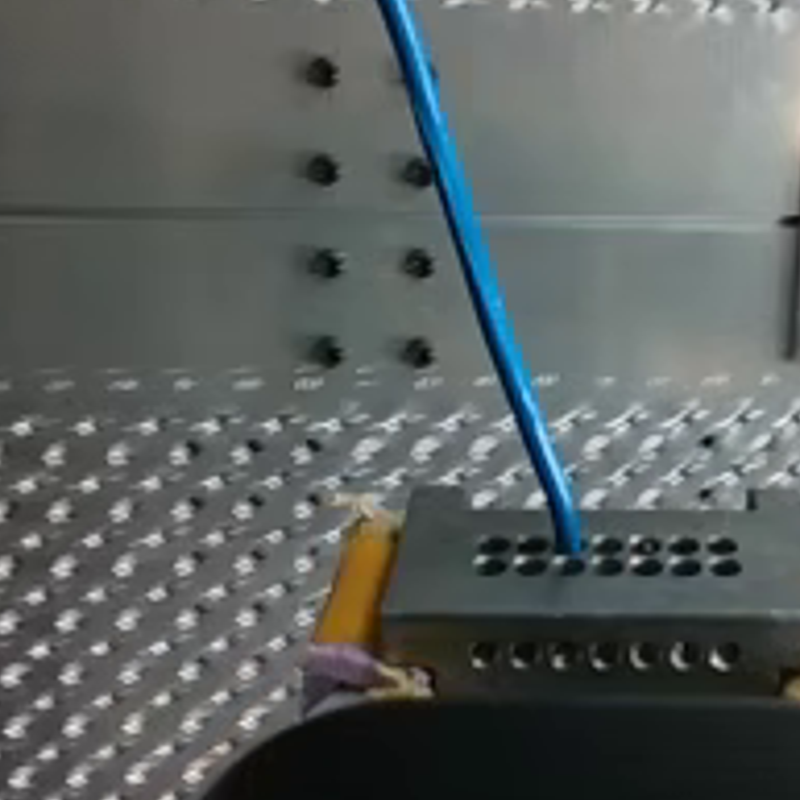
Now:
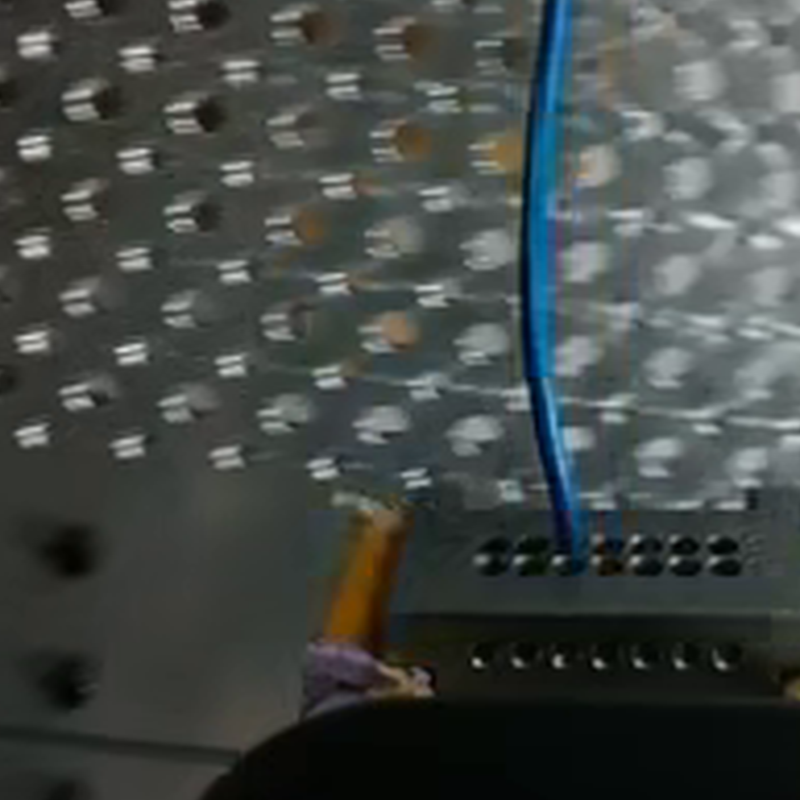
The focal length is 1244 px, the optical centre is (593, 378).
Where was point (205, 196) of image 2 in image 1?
out of view
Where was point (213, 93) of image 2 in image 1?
out of view
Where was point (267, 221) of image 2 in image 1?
out of view
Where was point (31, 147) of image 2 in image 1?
out of view
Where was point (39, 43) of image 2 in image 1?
out of view
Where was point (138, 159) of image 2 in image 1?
out of view
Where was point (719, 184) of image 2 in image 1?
out of view
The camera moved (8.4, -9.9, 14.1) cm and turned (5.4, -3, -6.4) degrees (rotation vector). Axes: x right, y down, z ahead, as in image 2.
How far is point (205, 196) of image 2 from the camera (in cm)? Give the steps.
Match in image 1: out of view, so can't triangulate
Depth by eye: about 25.5 cm
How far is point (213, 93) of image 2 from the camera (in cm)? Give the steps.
Match in image 1: out of view, so can't triangulate
Depth by eye: about 25.2 cm
